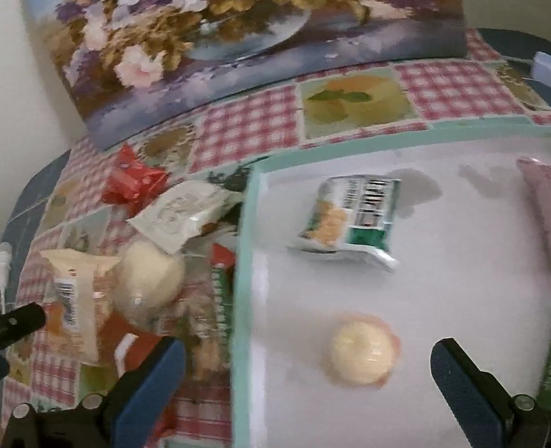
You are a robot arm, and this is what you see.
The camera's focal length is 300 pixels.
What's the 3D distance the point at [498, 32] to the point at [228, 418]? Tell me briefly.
Approximately 24.7 inches.

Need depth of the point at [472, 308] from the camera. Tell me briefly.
It's roughly 5.8 inches from the lens.

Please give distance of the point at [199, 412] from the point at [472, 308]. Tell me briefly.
roughly 7.7 inches

